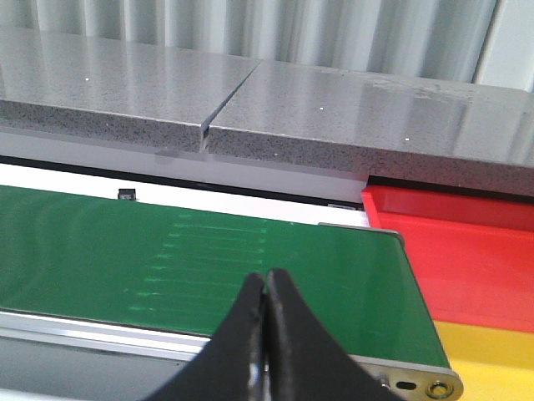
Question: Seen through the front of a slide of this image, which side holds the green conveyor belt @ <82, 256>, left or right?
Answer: left

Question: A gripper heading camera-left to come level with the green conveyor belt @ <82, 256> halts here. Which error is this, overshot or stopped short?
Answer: stopped short

